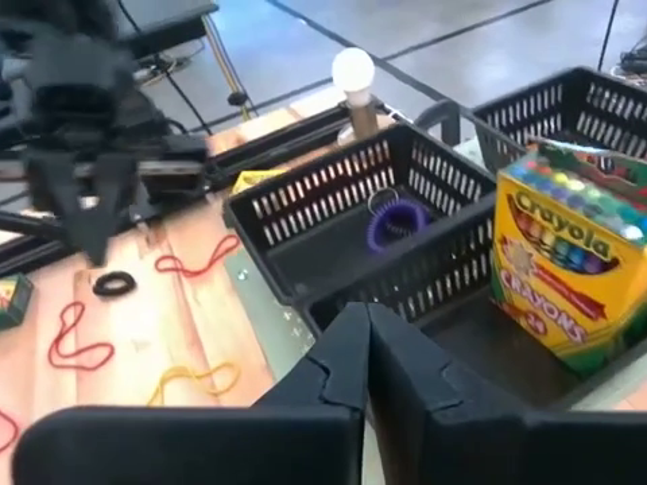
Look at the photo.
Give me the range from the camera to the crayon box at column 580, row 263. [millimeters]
Estimated at 186 mm.
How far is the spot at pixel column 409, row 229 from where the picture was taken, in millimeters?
Close to 318 mm.
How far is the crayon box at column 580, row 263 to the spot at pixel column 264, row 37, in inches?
~160.0 in
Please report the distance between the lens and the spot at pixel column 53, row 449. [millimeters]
Looks like 37 mm.
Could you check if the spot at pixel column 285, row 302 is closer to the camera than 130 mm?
nope
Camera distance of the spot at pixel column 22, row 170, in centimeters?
Depth: 30.0 cm.
